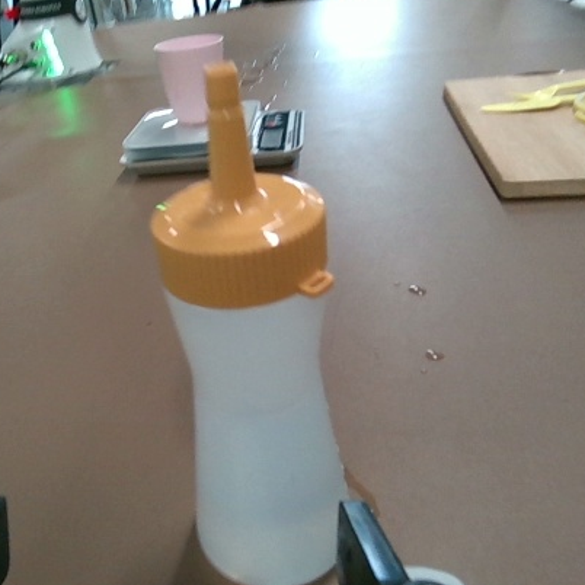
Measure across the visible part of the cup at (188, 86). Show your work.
Physical span ≈ 9.6 cm
Edges: (188, 37), (188, 122)
Apparent span = 122 - 37 = 85 px
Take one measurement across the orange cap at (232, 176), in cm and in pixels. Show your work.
Physical span ≈ 6.3 cm
Edges: (219, 63), (248, 306)
Apparent span = √((248 - 219)² + (306 - 63)²) = 245 px
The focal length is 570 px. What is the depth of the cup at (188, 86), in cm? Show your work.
Distance = focal length · physical span / apparent span = 570 · 9.6 / 85 = 64.4 cm
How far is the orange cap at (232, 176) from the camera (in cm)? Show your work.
Distance = focal length · physical span / apparent span = 570 · 6.3 / 245 = 14.7 cm
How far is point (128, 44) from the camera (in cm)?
137.5
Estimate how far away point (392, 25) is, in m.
1.17
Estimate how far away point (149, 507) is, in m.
0.27
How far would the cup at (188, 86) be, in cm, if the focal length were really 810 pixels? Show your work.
Distance = focal length · physical span / apparent span = 810 · 9.6 / 85 = 91.5 cm
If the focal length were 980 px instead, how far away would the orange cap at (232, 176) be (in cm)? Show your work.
Distance = focal length · physical span / apparent span = 980 · 6.3 / 245 = 25.2 cm
